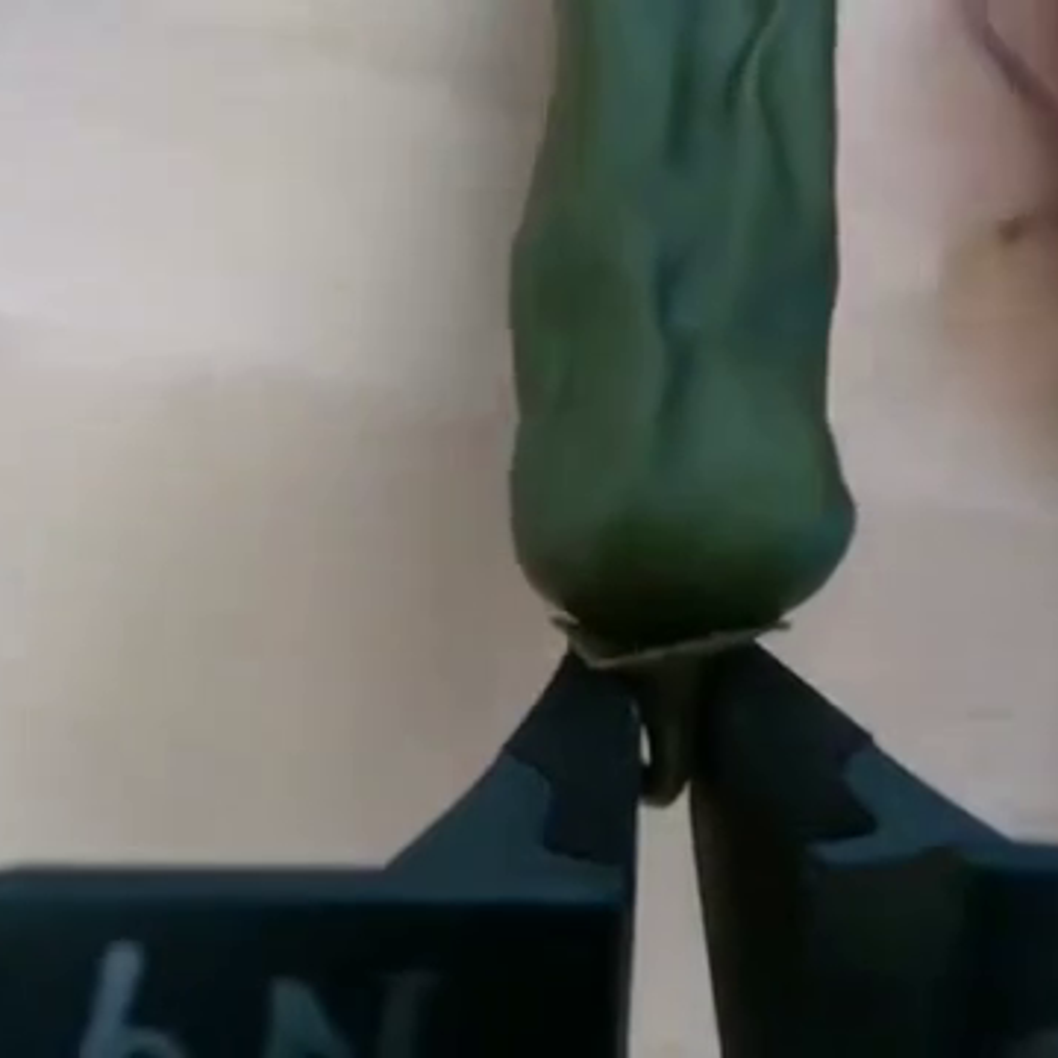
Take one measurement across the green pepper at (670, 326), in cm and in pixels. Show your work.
Physical size ≈ 3.2 cm
Opposite edges: (512, 326), (830, 326)
Size in pixels = 830 - 512 = 318 px
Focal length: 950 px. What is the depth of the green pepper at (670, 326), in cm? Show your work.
Depth = focal length * physical size / size in pixels = 950 * 3.2 / 318 = 9.6 cm
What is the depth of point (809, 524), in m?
0.091
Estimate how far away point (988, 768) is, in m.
0.155
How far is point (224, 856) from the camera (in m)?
0.138
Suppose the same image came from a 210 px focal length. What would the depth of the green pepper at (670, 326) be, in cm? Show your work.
Depth = focal length * physical size / size in pixels = 210 * 3.2 / 318 = 2.1 cm
